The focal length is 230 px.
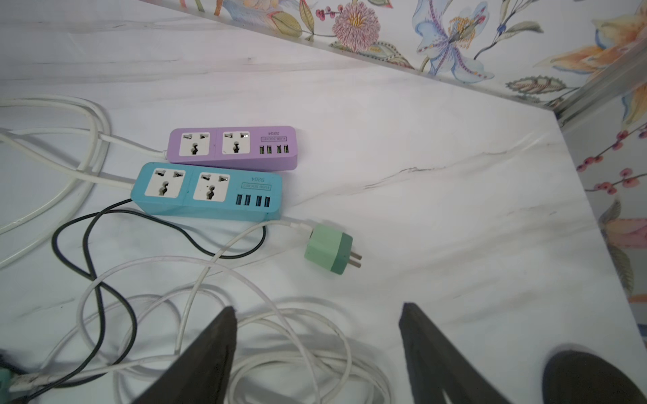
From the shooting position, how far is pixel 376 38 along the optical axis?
45.2 centimetres

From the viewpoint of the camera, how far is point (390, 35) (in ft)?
1.452

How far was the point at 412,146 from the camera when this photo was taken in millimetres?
371

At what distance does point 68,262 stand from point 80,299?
3.8cm

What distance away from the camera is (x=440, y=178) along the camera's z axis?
349 mm

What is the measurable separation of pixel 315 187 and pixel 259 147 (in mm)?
88

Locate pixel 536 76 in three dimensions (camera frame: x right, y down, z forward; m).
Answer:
(0.442, -0.217, 0.451)

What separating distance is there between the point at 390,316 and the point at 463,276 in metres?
0.113

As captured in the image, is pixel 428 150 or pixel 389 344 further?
pixel 428 150

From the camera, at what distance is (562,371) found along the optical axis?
0.809ft

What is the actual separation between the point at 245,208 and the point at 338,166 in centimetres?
14.7

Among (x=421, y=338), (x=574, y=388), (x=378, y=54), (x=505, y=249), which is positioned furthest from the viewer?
(x=378, y=54)

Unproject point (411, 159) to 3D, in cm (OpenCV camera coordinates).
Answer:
(15.2, -5.1, 35.8)

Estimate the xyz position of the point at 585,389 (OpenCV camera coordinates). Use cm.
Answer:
(28.0, 19.0, 23.6)

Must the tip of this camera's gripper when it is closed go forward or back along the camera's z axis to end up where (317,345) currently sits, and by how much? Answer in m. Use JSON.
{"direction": "forward", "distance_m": 0.137}

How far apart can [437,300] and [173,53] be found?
53.8 centimetres

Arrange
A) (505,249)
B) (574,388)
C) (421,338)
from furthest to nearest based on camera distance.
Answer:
(505,249)
(574,388)
(421,338)

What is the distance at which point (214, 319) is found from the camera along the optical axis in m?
0.084

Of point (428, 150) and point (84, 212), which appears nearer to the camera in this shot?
point (84, 212)

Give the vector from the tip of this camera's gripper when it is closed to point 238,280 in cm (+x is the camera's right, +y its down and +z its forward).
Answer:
(-8.6, 3.8, 15.4)

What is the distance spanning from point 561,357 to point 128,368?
1.485 ft

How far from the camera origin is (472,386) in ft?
0.196

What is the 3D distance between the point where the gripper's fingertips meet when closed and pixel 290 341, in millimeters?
165

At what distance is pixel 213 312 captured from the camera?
23.3 cm

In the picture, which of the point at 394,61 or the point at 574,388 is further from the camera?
the point at 394,61

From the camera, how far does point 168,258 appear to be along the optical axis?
9.80 inches

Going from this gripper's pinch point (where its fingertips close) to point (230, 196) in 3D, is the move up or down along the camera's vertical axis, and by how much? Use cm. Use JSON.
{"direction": "up", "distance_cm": 4.8}
